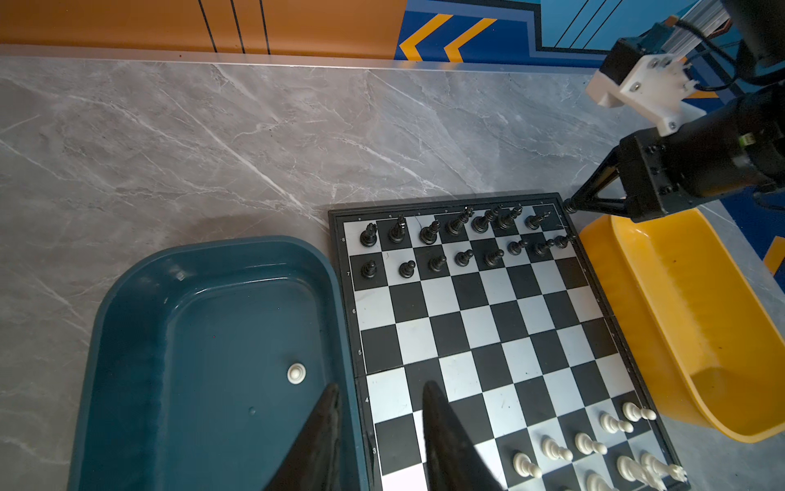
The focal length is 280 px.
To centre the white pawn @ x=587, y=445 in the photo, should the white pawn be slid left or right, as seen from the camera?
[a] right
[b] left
b
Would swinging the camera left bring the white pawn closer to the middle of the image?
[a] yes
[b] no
b
